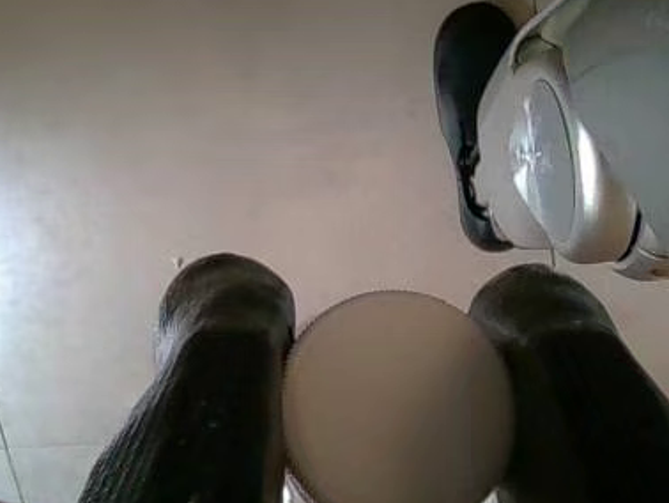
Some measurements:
For this image, determine the depth of the beige lid at pixel [397, 415].
0.079 meters
For this image, determine the depth of the spot at pixel [45, 452].
0.774 meters
For this image, determine the depth of the spot at pixel [569, 68].
0.227 meters
For this image, determine the depth of the spot at pixel [186, 140].
0.651 meters
For this image, determine the depth of the spot at pixel [611, 385].
0.070 meters
For this image, determine the depth of the spot at pixel [429, 342].
0.081 meters
Which is closer to the camera if you compare the spot at pixel [53, 392] and the spot at pixel [609, 154]?
the spot at pixel [609, 154]
